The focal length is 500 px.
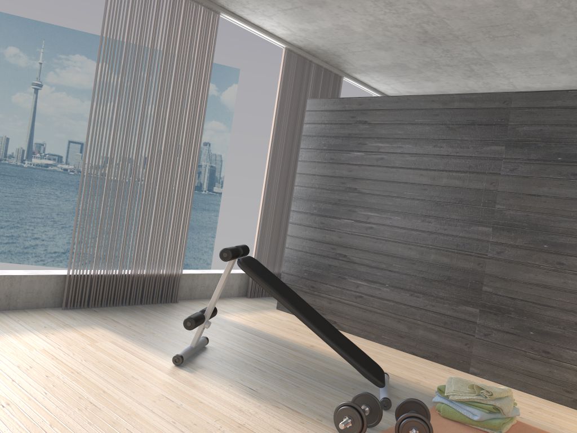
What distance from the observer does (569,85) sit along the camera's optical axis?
533 cm

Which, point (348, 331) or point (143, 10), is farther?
point (348, 331)

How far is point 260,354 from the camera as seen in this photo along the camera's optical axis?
3487 mm

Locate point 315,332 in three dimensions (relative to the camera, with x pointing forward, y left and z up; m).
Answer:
(2.94, -0.16, -0.68)

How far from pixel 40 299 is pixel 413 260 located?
2950 millimetres

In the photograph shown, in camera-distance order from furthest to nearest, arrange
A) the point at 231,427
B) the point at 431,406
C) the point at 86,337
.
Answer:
the point at 86,337 → the point at 431,406 → the point at 231,427

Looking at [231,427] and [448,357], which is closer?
[231,427]

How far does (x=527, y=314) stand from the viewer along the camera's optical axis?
3546 mm

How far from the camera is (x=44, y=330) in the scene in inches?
130

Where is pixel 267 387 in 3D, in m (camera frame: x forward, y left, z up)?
(2.88, 0.12, -0.99)

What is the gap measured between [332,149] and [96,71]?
216 centimetres

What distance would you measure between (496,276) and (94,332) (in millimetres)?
2900

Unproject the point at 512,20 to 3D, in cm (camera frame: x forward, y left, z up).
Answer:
(396, -177, 155)

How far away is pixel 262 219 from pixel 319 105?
4.46 feet

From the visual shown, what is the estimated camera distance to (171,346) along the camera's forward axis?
337 centimetres

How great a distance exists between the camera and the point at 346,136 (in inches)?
184

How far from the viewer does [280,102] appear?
5.39 metres

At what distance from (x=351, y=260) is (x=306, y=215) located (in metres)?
0.69

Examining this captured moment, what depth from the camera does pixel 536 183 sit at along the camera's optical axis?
141 inches

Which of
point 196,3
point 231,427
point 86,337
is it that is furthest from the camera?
point 196,3

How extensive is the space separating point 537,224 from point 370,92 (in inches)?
146

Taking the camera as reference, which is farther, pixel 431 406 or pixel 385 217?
pixel 385 217

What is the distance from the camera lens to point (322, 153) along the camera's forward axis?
484 centimetres
